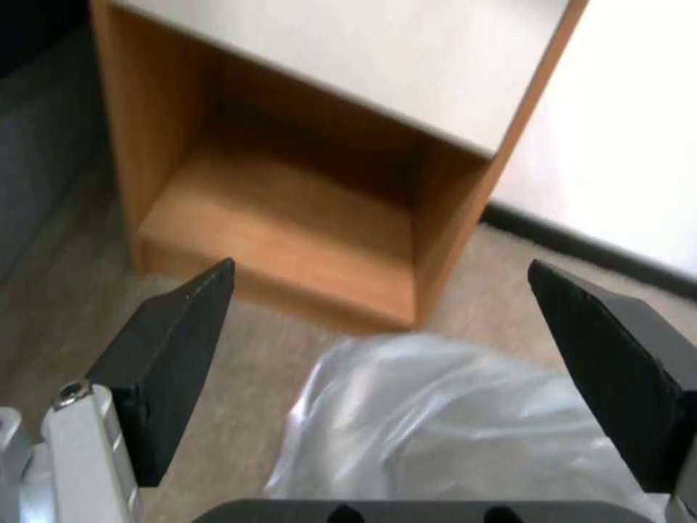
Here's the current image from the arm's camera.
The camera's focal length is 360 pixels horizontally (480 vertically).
The spot at (x=111, y=86) sits thirteen inches from the camera.
From the lens, the spot at (x=290, y=399) is about eighteen inches away.
The picture puts the spot at (x=457, y=241) at a depth of sixteen inches.
The spot at (x=332, y=179) is at a depth of twenty-four inches.
The segment joining the spot at (x=185, y=82) and the spot at (x=159, y=95) has a length of three inches.
The picture puts the spot at (x=159, y=95) at a depth of sixteen inches.
